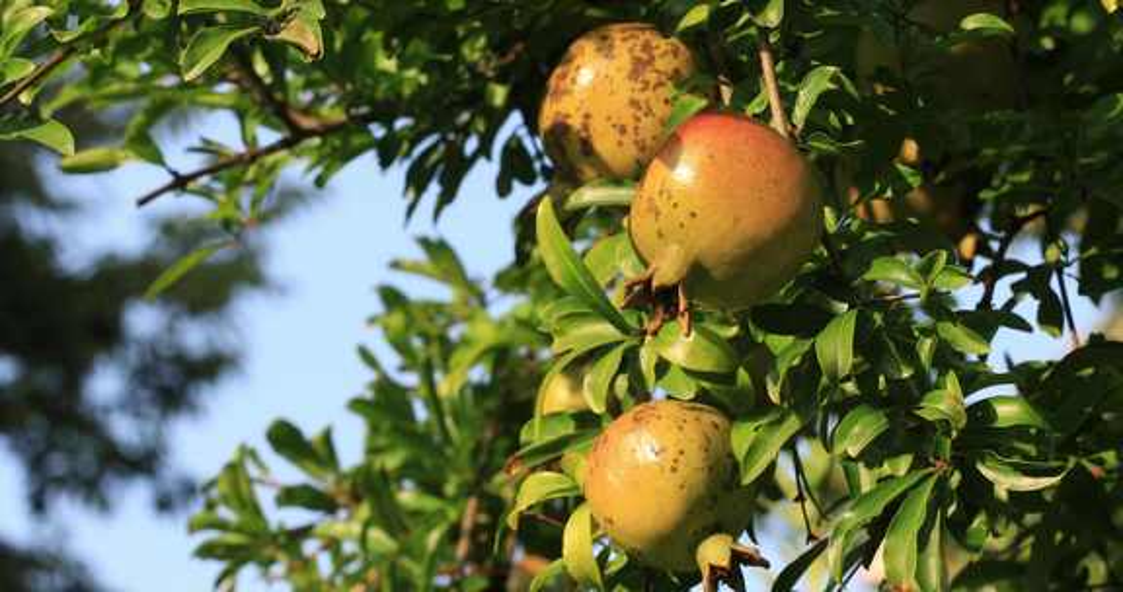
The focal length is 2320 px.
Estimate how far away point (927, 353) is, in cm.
92.8
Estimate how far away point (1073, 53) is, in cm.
117.0
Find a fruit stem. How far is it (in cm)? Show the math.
Location: (773, 86)
Endpoints: (761, 34), (784, 137)
Size in the image = sqrt((784 - 761)**2 + (137 - 34)**2) = 106 px
Physical size ~ 4.2 cm
Distance = focal length * physical size / size in the image = 2320 * 4.2 / 106 = 91.9 cm
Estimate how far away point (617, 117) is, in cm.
102.0
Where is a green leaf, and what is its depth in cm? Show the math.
Location: (572, 267)
Endpoints: (539, 205), (622, 332)
Size in the image = sqrt((622 - 539)**2 + (332 - 205)**2) = 152 px
Physical size ~ 6.2 cm
Distance = focal length * physical size / size in the image = 2320 * 6.2 / 152 = 94.6 cm
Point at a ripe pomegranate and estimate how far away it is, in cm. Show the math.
Location: (726, 211)
Endpoints: (689, 296), (765, 127)
Size in the image = sqrt((765 - 689)**2 + (296 - 127)**2) = 185 px
Physical size ~ 7.0 cm
Distance = focal length * physical size / size in the image = 2320 * 7.0 / 185 = 87.8 cm
